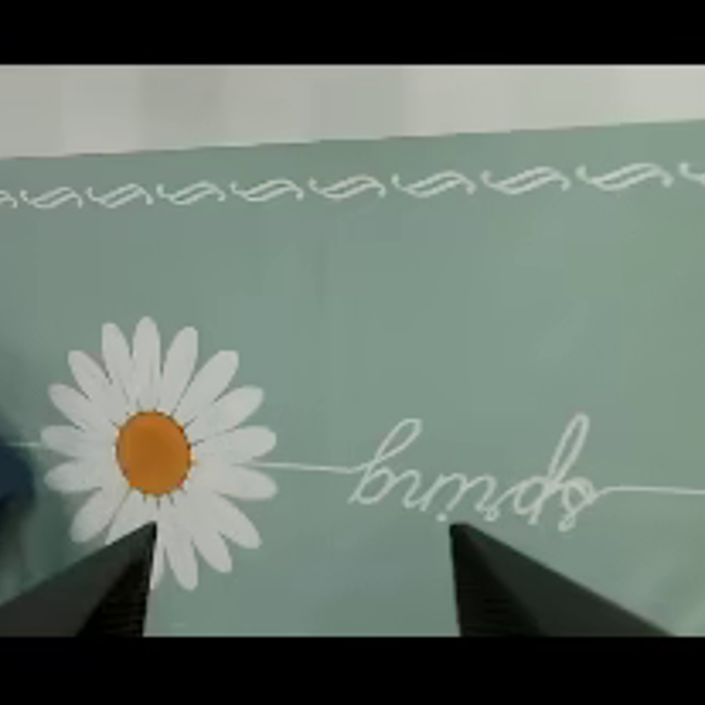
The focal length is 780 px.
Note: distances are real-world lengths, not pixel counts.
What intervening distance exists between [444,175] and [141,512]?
20.6cm

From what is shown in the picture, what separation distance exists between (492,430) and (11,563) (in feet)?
0.822

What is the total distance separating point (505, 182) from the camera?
12.57 inches

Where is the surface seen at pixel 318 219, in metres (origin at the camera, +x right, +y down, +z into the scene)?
(-0.015, -0.057, 0.338)

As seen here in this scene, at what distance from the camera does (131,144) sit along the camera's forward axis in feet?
1.175

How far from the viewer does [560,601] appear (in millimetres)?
147

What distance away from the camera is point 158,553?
0.362 metres

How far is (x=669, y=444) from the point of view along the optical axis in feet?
1.006

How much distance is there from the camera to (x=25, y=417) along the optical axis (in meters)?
0.377

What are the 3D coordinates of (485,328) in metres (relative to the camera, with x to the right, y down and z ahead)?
(0.054, -0.010, 0.322)

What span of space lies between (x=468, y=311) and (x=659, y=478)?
0.319 ft

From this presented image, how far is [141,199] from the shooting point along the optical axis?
358 millimetres

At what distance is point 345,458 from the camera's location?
13.29 inches

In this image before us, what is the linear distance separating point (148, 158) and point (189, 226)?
0.037 meters

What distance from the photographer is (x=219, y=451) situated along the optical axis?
13.86 inches

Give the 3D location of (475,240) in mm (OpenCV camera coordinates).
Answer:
(49, -45, 322)

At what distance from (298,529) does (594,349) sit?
146 mm

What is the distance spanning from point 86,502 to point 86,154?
16.6 cm
